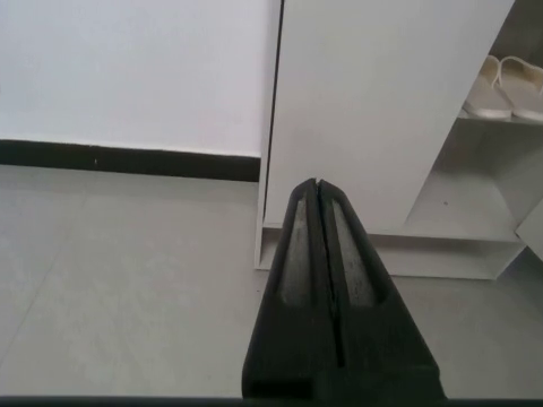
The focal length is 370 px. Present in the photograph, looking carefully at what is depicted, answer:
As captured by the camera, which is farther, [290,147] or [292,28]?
[290,147]

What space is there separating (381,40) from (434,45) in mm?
60

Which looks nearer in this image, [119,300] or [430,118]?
[430,118]

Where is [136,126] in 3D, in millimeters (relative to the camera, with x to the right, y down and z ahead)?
(-271, -155, 753)

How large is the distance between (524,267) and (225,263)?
611 mm

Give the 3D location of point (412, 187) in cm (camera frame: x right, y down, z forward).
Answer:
(20.7, -2.4, 53.2)

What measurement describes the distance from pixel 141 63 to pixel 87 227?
322mm

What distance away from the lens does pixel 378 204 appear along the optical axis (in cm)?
55.5

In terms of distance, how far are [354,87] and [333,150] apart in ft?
0.295

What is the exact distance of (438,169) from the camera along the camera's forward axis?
713 millimetres

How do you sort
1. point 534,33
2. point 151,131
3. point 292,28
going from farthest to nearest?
point 151,131
point 534,33
point 292,28

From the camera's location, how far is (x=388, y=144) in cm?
47.8

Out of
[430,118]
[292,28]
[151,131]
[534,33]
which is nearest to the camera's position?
[292,28]

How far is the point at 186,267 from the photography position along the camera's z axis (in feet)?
2.218

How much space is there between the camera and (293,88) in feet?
1.378

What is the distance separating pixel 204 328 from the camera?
0.600 metres

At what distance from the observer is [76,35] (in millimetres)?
637

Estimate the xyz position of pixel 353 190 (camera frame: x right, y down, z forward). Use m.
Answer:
(0.119, -0.019, 0.531)

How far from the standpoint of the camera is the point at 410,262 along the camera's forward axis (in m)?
0.699

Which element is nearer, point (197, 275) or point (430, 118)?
point (430, 118)

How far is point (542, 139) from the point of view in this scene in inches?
22.90

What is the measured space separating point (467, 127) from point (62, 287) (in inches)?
32.34

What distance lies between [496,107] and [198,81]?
1.624ft
